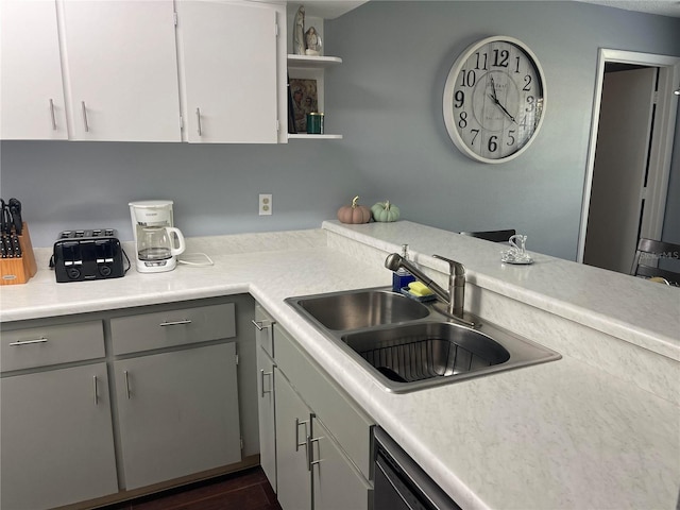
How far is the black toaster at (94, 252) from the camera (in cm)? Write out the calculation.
Edges: (49, 265), (128, 259)
Actual span ~ 32.6 cm
Span in the image = sqrt((128 - 49)**2 + (265 - 259)**2) = 79 px
Focal length ~ 520 px
Depth = focal length * actual span / span in the image = 520 * 32.6 / 79 = 214.6 cm
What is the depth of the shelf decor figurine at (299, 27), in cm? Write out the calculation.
Edges: (299, 6), (299, 54)
Actual span ~ 22.5 cm
Span in the image = 54 - 6 = 48 px
Depth = focal length * actual span / span in the image = 520 * 22.5 / 48 = 243.8 cm
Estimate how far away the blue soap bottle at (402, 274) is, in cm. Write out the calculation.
Edges: (403, 244), (403, 290)
Actual span ~ 17.1 cm
Span in the image = 290 - 244 = 46 px
Depth = focal length * actual span / span in the image = 520 * 17.1 / 46 = 193.3 cm
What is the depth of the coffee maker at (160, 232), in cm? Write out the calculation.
Edges: (157, 200), (157, 272)
Actual span ~ 32.2 cm
Span in the image = 272 - 200 = 72 px
Depth = focal length * actual span / span in the image = 520 * 32.2 / 72 = 232.6 cm
